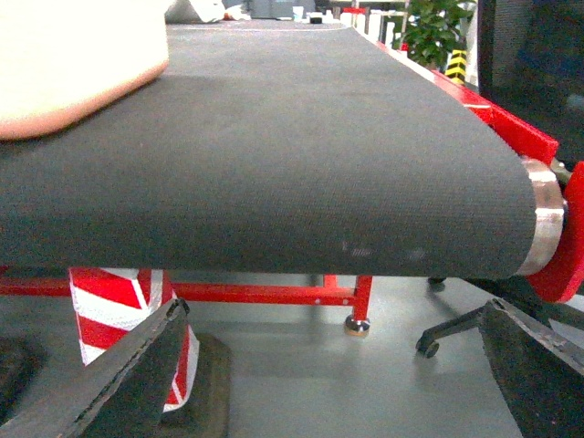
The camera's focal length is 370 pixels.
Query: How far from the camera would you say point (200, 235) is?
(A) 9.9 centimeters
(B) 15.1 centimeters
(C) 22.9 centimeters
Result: C
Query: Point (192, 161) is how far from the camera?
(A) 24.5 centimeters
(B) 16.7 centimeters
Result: A
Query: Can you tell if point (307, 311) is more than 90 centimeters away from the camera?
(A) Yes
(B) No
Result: A
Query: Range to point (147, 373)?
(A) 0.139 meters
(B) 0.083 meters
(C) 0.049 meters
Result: B
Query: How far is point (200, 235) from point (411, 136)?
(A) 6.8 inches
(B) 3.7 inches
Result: A
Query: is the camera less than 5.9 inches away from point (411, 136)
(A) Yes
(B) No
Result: B
